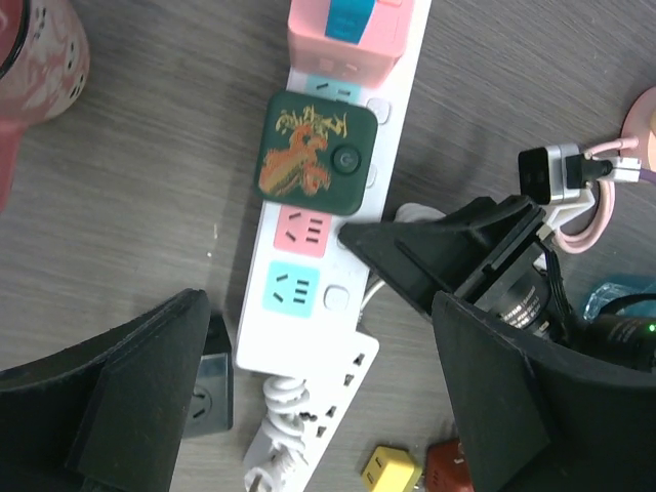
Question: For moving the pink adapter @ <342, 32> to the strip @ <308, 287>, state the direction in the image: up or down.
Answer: Down

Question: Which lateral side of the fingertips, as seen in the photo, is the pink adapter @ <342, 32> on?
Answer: Right

